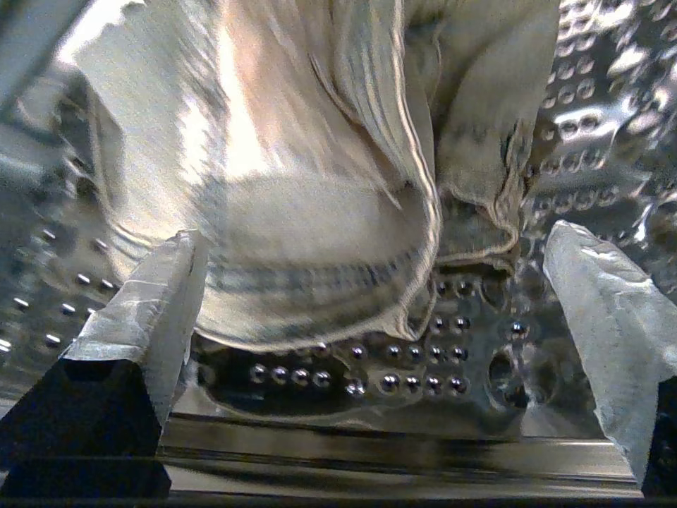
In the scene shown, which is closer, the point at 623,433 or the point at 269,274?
the point at 623,433

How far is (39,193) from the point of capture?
224mm

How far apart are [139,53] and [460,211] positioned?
0.552 feet

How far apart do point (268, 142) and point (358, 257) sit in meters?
0.049

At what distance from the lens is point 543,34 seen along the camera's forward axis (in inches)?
9.55

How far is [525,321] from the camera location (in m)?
0.226

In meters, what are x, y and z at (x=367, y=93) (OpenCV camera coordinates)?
(0.010, -0.054, 0.151)

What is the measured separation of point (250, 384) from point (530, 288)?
0.151m

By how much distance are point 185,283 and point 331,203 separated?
0.064 metres

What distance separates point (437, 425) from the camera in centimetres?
21.4

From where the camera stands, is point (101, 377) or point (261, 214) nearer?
point (101, 377)

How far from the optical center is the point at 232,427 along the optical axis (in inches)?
8.18

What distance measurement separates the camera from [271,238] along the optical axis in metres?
0.150

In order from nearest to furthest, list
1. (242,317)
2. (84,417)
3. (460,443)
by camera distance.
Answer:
(84,417) < (242,317) < (460,443)

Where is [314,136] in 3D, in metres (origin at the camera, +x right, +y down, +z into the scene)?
(-0.008, -0.038, 0.146)

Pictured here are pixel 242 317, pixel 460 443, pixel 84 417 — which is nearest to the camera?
pixel 84 417

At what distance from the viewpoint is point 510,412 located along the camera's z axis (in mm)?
210

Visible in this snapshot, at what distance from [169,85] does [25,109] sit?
0.140 meters

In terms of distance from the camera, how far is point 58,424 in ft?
0.209

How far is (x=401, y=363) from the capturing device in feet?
0.755

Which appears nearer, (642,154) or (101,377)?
(101,377)

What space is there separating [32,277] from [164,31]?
0.457 feet

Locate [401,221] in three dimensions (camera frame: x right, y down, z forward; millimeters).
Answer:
(22, -11, 159)
